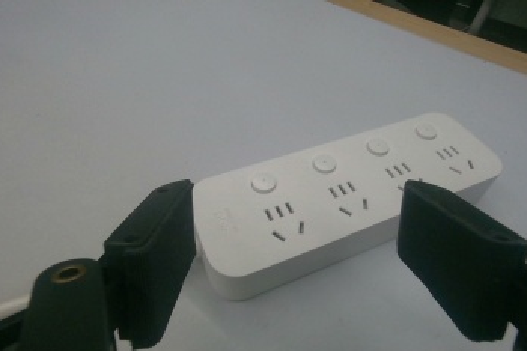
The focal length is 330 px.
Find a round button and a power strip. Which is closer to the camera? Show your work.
Round button: at (322, 163), depth ≈ 20.6 cm
Power strip: at (298, 210), depth ≈ 18.5 cm
Depths: 18.5 < 20.6
Closer to the camera: power strip
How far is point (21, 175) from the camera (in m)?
0.23
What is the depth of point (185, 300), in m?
0.18
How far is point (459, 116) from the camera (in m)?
0.30
